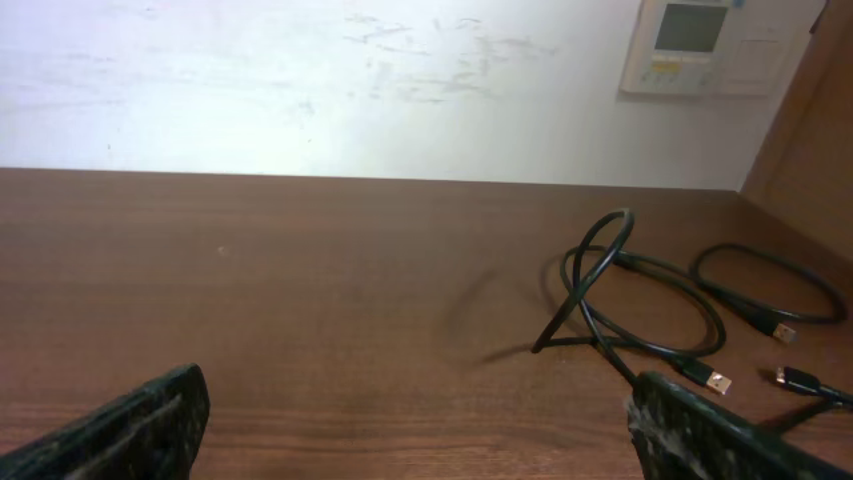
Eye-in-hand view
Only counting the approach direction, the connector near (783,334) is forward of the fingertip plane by 23.6 cm.
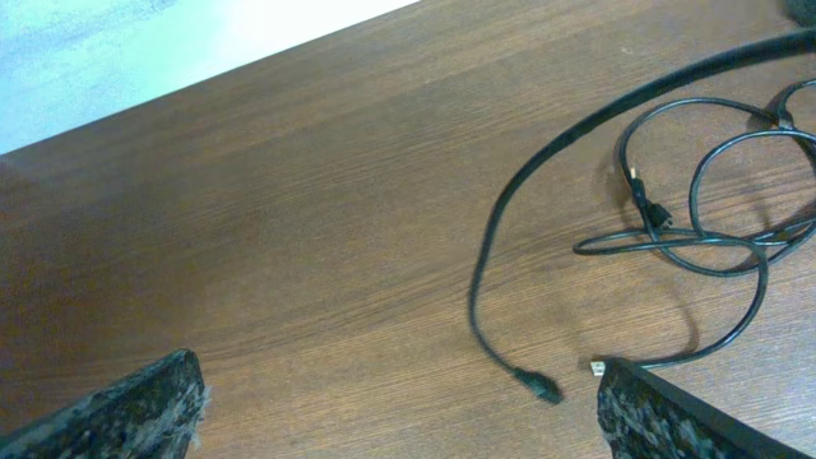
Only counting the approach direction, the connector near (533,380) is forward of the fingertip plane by 20.9 cm.
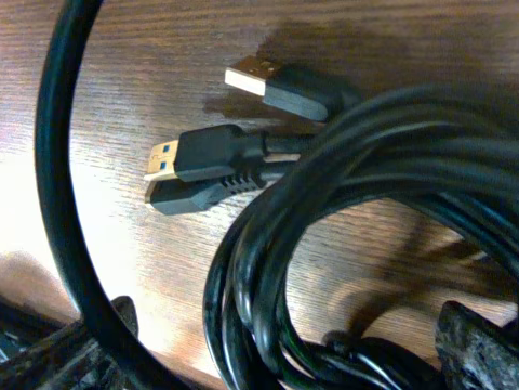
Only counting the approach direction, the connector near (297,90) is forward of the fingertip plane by 2.0 cm.
